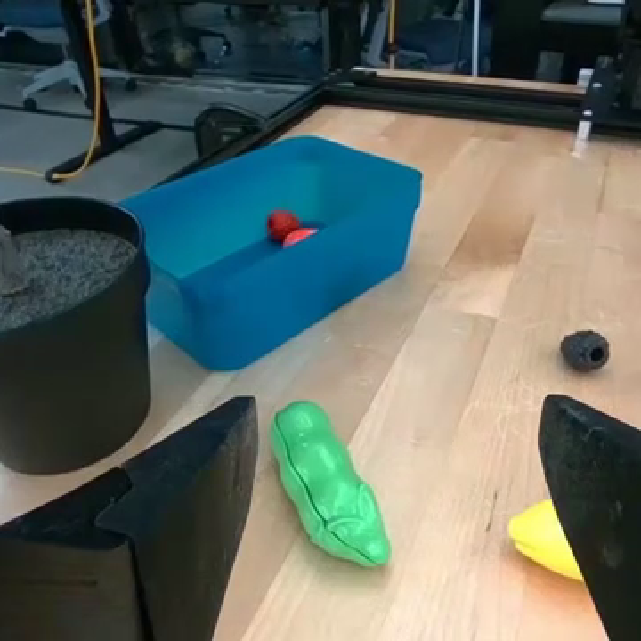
(1) Someone behind the camera is looking at the lumpy green pea pod at (328, 490). Which way should they turn their head to see the small dark knobbly ball at (584, 348), right or left?
A. left
B. right
Solution: B. right
(2) Trimming one side off the image so that the small dark knobbly ball at (584, 348) stays in, which side goes, the left or right?
A. right
B. left
Solution: B. left
(3) The dark round plant pot at (40, 385) would linger in the frame longest under a pan in which direction, right or left?
A. left
B. right
Solution: A. left
(4) The dark round plant pot at (40, 385) never gets reached by a sideways scan starting at the image centre if the scan goes which way, right or left?
A. right
B. left
Solution: A. right
